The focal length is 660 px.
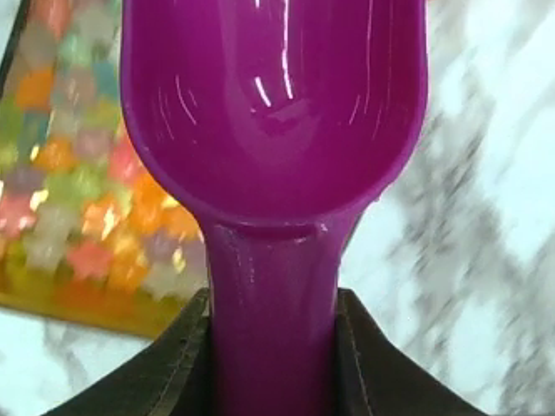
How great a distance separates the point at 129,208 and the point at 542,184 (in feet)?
0.820

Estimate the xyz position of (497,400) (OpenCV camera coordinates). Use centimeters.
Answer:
(16.0, 14.0, 46.8)

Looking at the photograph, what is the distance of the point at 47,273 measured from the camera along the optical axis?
1.098 feet

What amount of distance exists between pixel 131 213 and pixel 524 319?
0.908 ft

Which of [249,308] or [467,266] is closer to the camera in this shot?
[249,308]

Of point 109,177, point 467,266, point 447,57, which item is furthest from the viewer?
point 467,266

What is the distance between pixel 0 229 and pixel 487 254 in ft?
0.931

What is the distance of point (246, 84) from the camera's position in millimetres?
114

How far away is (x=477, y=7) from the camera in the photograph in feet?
1.139

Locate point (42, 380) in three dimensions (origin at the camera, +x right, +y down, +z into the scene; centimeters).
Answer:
(-13.1, 9.7, 37.1)

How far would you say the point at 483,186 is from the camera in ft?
1.287

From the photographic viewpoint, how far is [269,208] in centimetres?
11.2

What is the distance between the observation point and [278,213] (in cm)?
11.2

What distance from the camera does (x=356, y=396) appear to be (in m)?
0.086

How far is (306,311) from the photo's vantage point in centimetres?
11.4

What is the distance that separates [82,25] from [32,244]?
0.110m

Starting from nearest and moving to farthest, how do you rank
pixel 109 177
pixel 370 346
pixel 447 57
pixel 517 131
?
pixel 370 346 < pixel 109 177 < pixel 447 57 < pixel 517 131

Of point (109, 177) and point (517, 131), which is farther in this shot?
point (517, 131)

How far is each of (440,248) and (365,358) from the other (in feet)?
1.033

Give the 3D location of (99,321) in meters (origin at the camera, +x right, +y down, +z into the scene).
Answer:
(-0.085, 0.055, 0.317)

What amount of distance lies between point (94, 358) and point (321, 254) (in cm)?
29.1

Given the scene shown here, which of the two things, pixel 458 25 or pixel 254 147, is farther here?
pixel 458 25

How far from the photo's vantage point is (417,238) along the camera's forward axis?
1.297 feet
